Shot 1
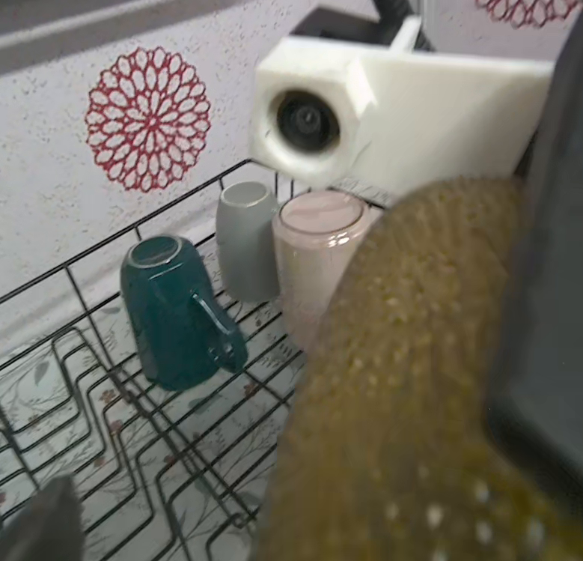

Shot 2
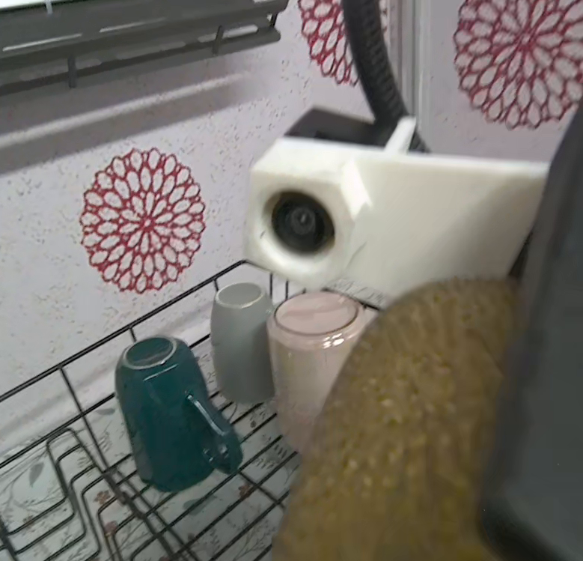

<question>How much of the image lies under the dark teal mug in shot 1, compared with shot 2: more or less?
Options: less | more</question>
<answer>more</answer>
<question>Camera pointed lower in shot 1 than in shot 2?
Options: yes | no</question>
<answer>yes</answer>
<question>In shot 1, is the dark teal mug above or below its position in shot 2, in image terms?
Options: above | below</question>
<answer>above</answer>
